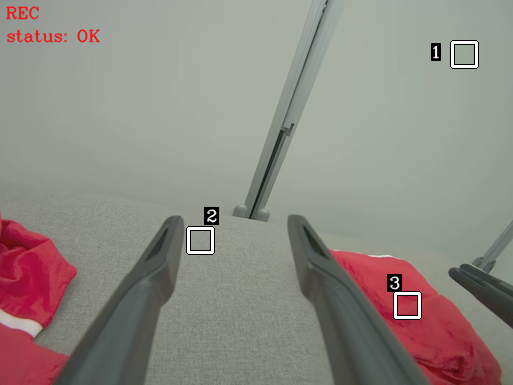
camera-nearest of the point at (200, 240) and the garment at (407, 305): The garment at (407, 305).
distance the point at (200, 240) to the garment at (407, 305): 0.247 metres.
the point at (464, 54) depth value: 0.720 metres.
